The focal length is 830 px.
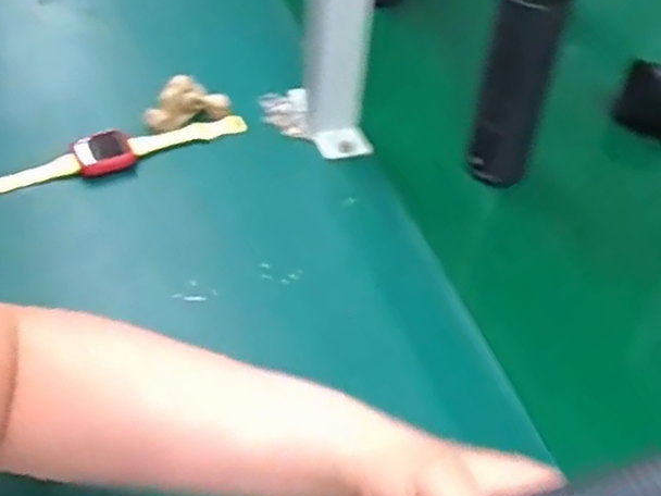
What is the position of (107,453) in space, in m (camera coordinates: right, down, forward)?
(-0.104, 0.095, 0.388)

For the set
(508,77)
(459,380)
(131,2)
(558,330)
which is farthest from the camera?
(131,2)

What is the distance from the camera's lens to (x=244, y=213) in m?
0.628

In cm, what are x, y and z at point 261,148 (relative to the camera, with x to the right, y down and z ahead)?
(-5.7, -8.2, 68.6)

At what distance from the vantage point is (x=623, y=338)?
0.750 meters

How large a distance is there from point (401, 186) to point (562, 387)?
24.8 cm

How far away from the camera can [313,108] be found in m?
0.701

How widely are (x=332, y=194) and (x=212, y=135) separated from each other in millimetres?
119

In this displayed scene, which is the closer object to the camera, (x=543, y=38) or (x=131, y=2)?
(x=543, y=38)

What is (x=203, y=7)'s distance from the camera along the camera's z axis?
99.8 centimetres

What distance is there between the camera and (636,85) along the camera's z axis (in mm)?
761

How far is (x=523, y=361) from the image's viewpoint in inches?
29.85

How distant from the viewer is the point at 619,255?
29.54 inches

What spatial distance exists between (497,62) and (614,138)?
0.228 meters

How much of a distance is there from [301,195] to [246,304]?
0.356ft

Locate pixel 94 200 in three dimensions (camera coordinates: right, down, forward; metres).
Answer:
(-0.179, -0.036, 0.634)

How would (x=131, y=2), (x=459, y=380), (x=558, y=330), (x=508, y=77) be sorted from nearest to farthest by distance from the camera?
(x=459, y=380), (x=508, y=77), (x=558, y=330), (x=131, y=2)

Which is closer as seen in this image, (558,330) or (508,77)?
(508,77)

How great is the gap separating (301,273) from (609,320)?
321 mm

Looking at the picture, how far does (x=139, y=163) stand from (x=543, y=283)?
0.368 meters

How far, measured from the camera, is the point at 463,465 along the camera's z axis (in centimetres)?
34.3

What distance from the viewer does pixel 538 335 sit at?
75.3 centimetres

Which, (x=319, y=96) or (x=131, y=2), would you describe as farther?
(x=131, y=2)
